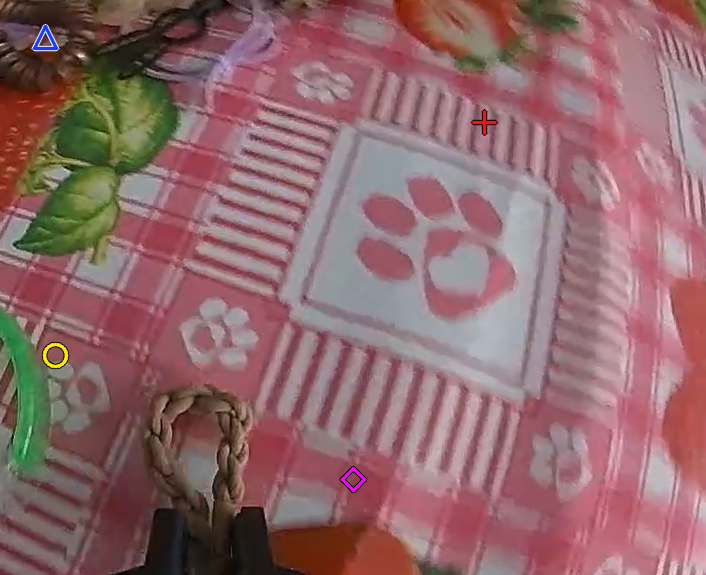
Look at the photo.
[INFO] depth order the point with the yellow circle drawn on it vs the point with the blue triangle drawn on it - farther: point with the blue triangle drawn on it
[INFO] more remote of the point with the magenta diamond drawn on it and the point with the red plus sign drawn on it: point with the red plus sign drawn on it
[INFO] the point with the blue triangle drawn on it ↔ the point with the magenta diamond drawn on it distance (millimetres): 181
